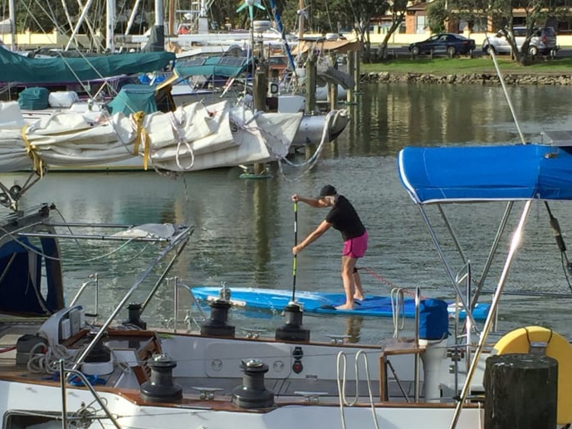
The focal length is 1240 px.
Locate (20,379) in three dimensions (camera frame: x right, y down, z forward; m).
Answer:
(-2.09, 1.30, 9.82)

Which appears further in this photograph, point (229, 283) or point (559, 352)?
point (229, 283)

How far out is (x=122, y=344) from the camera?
11070 mm

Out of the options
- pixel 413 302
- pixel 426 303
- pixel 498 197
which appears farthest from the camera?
pixel 413 302

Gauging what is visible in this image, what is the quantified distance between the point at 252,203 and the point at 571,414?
62.7 ft

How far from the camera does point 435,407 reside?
9.64m

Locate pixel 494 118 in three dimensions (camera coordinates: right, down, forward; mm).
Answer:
(8220, -3799, 48968)

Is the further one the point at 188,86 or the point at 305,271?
the point at 188,86

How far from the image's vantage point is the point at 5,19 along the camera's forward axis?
193 feet

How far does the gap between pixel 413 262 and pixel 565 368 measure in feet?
38.1

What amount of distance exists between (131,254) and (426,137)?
21.4 meters

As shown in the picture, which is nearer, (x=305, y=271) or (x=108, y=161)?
(x=108, y=161)

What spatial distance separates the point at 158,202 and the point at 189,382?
56.7 feet

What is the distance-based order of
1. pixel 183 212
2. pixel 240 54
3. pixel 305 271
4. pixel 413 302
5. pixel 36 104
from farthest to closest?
pixel 240 54 > pixel 36 104 > pixel 183 212 > pixel 305 271 > pixel 413 302

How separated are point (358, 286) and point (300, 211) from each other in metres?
9.33

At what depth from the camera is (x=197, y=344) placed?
38.0 feet

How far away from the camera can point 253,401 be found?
379 inches

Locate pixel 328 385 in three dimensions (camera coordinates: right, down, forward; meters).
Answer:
(0.39, 1.58, 11.45)

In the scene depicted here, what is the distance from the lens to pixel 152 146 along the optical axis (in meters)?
12.6

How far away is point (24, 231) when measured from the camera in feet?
35.3

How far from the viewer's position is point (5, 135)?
12102 millimetres

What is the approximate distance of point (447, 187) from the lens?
939 centimetres

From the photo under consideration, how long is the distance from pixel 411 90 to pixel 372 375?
178 feet
